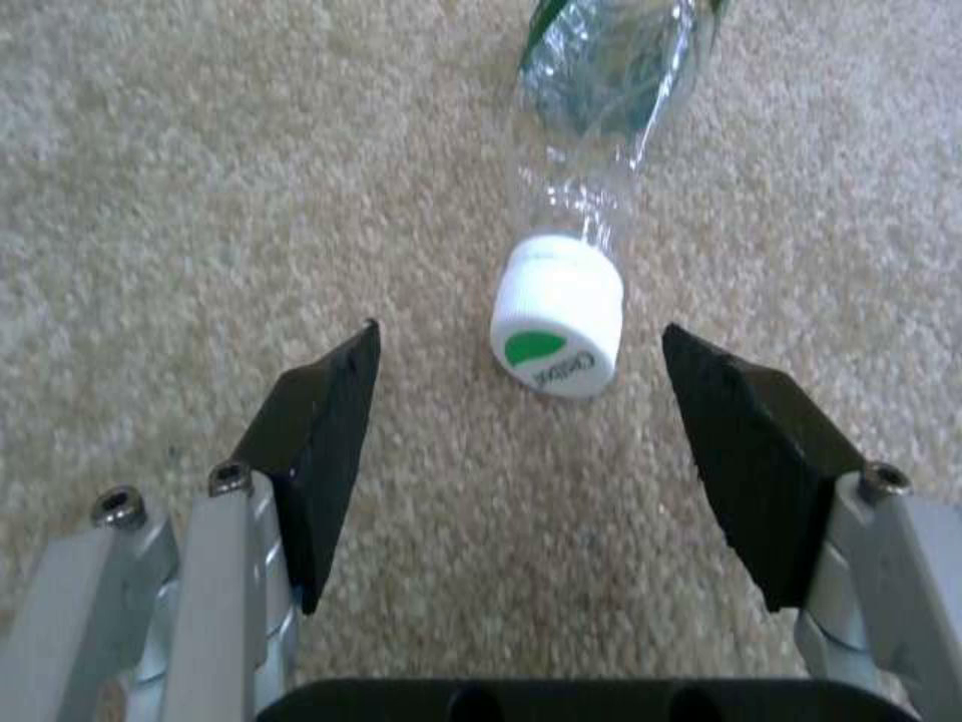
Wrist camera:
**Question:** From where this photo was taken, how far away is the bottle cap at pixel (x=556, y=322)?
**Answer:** 10.9 cm.

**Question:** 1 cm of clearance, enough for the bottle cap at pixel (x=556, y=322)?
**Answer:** No.

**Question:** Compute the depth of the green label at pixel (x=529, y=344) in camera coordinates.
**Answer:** 11.7 cm.

